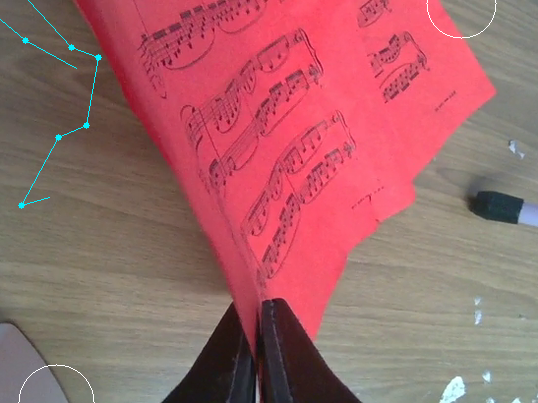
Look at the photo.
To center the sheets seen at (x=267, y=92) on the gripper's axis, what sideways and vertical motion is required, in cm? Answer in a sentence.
The in-plane displacement between the gripper axis and the sheets seen at (x=267, y=92) amounts to 0.5 cm right and 2.7 cm up.

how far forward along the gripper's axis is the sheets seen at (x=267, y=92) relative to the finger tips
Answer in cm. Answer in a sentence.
Moving straight along its axis, the tool tip reaches the level of the sheets seen at (x=267, y=92) after 13.7 cm.

